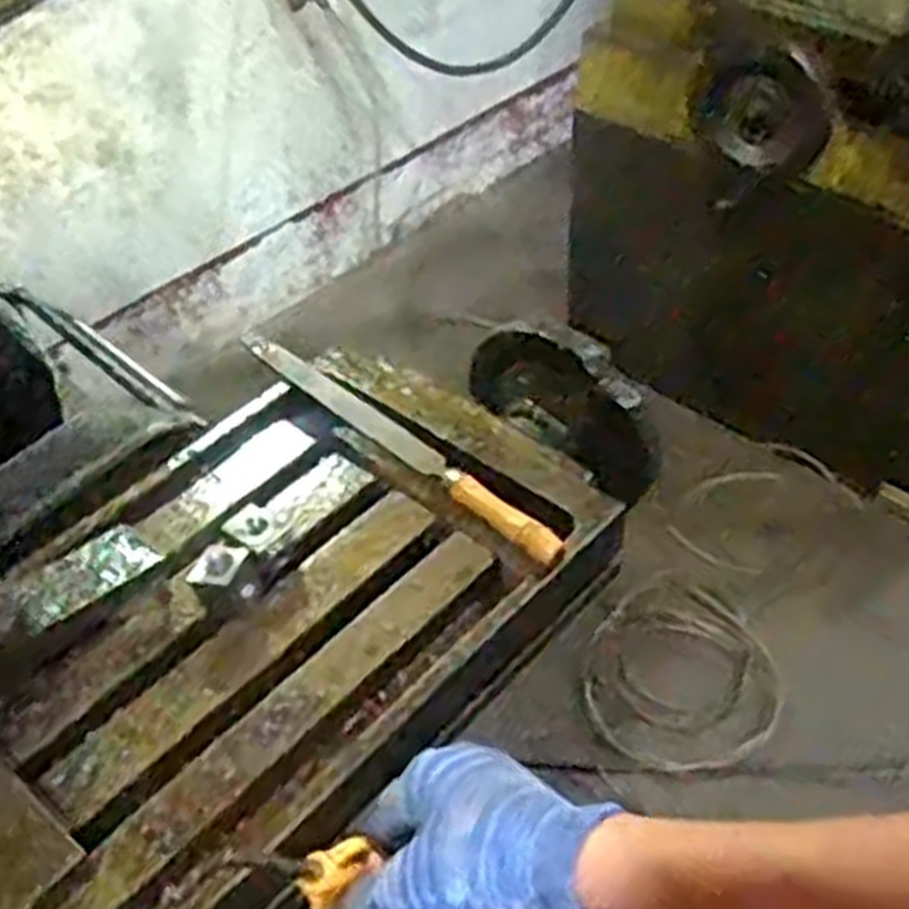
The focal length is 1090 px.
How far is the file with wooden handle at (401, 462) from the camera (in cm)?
66.4
